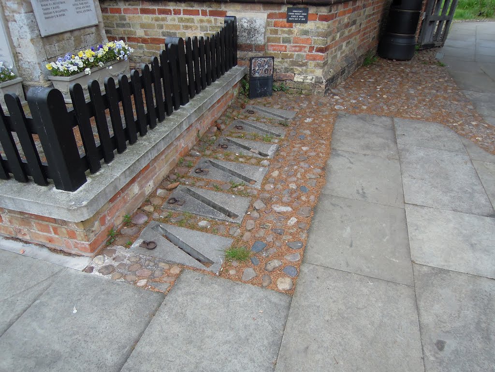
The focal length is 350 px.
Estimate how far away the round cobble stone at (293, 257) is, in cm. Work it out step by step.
Edge pixels: (284, 258), (300, 255)
Real span ≈ 13.1 cm
Span in pixels = √((300 − 284)² + (258 − 255)²) = 16 px
Distance from the camera = focal length × real span / span in pixels = 350 × 13.1 / 16 = 286.6 cm
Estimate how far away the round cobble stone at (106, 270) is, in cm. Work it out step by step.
Edge pixels: (98, 272), (114, 268)
Real span ≈ 13.0 cm
Span in pixels = √((114 − 98)² + (272 − 268)²) = 16 px
Distance from the camera = focal length × real span / span in pixels = 350 × 13.0 / 16 = 284.4 cm
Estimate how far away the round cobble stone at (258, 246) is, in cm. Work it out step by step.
Edge pixels: (262, 241), (255, 253)
Real span ≈ 11.5 cm
Span in pixels = √((262 − 255)² + (253 − 241)²) = 14 px
Distance from the camera = focal length × real span / span in pixels = 350 × 11.5 / 14 = 287.5 cm
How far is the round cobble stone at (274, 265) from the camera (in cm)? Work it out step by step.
Edge pixels: (265, 270), (280, 260)
Real span ≈ 13.8 cm
Span in pixels = √((280 − 265)² + (270 − 260)²) = 18 px
Distance from the camera = focal length × real span / span in pixels = 350 × 13.8 / 18 = 268.3 cm
